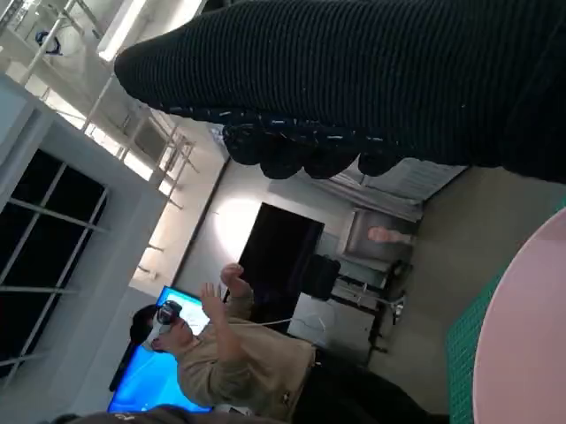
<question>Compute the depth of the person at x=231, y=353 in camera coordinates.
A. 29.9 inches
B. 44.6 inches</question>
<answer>B</answer>
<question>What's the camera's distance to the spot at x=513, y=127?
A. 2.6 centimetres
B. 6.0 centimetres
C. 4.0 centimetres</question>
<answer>B</answer>
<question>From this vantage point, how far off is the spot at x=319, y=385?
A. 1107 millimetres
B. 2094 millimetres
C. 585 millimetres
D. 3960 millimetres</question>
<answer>A</answer>
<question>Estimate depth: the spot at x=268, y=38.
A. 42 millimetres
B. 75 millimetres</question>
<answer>B</answer>
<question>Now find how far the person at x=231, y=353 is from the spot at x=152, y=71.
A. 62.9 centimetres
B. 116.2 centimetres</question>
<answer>B</answer>
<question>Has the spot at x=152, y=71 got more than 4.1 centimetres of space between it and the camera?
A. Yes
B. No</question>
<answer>A</answer>
